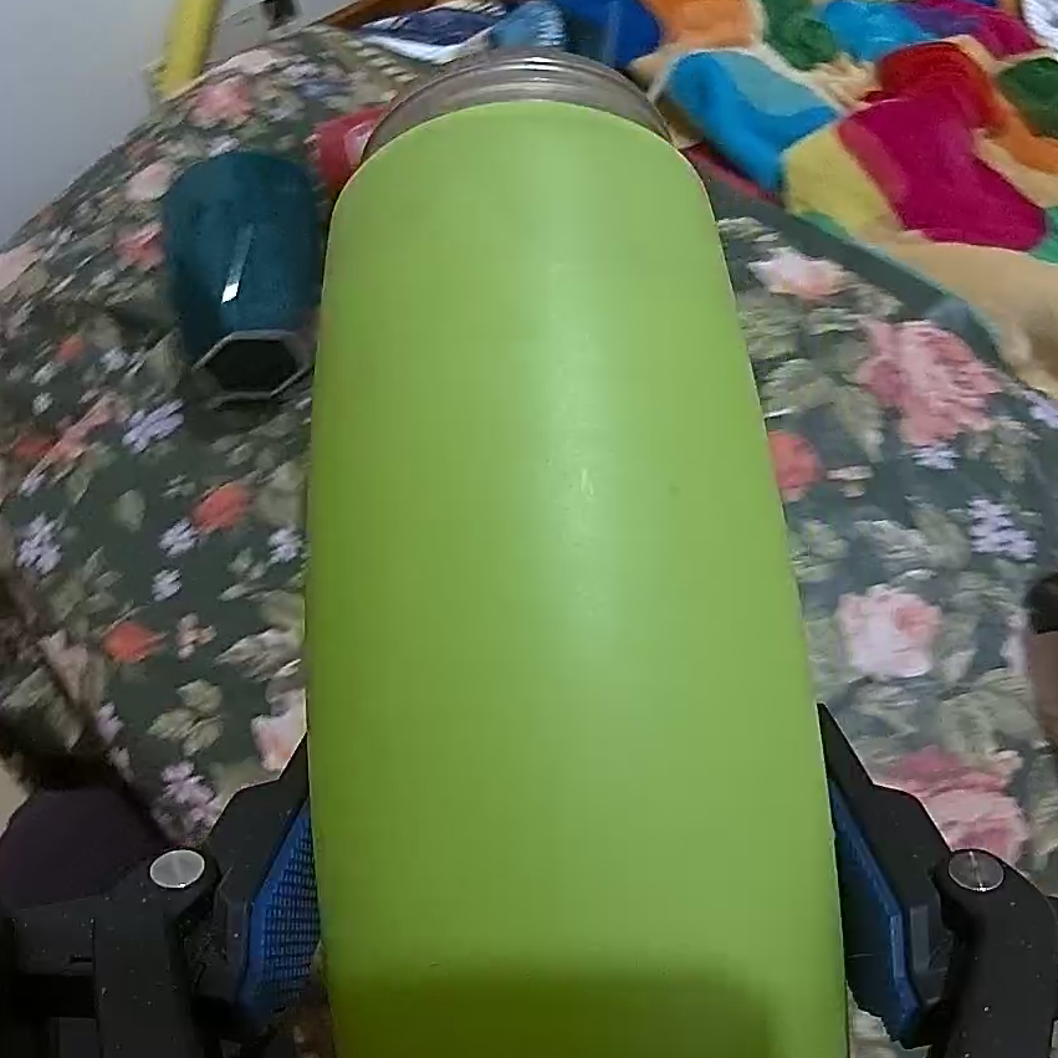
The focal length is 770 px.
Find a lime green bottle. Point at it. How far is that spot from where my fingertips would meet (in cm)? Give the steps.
Where the fingertips would meet: at (571, 739), depth ~ 12.9 cm
Lime green bottle: at (572, 818), depth ~ 6.6 cm
Ahead = object depth - fingertip depth = 6.6 - 12.9 = -6.3 cm
Right of the fingertips ~ 0.0 cm
Down from the fingertips ~ -1.0 cm
Straight-line distance = sqrt(ahead**2 + right**2 + down**2) = sqrt((-6.3)**2 + 0.0**2 + (-1.0)**2) = 6.4 cm
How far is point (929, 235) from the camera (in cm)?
42.5
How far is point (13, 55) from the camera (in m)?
0.76
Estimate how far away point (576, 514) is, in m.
0.08
